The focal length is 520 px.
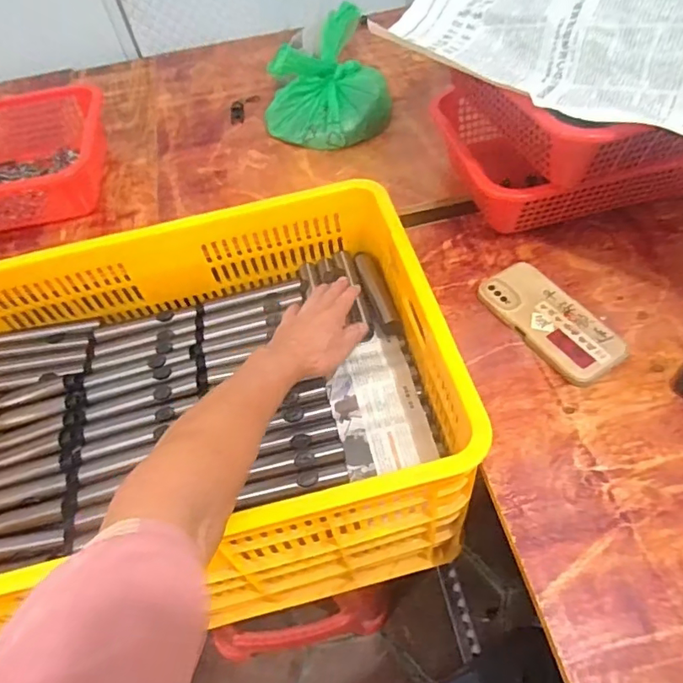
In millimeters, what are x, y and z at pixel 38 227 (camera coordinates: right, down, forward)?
(-448, -169, 780)

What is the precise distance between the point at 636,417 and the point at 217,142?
74.1 cm

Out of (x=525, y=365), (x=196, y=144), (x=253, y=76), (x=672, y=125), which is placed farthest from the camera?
(x=253, y=76)

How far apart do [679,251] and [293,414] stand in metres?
0.51

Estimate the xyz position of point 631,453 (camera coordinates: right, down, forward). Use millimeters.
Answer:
(280, 108, 497)

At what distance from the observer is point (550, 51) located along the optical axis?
21.81 inches

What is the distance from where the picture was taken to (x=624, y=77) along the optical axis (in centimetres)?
50.7

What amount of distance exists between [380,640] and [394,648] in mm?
28

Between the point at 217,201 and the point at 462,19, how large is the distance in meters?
0.41

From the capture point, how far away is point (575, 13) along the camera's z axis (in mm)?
536

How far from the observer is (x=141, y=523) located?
308mm

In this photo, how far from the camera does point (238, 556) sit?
0.50m

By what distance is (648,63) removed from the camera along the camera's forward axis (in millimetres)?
492

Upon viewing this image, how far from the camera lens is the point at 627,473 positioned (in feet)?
1.60

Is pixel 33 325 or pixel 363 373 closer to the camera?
pixel 363 373

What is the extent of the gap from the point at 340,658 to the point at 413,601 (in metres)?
0.17

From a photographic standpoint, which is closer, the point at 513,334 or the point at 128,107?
the point at 513,334

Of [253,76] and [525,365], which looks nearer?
[525,365]

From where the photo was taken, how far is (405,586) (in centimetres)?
102.9

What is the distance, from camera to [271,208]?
0.68 metres

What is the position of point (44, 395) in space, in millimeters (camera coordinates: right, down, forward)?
(-375, 69, 667)

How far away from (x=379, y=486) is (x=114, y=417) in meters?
0.36

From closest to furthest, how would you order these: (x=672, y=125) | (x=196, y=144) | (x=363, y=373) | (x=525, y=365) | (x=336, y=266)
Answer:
(x=672, y=125) → (x=525, y=365) → (x=363, y=373) → (x=336, y=266) → (x=196, y=144)
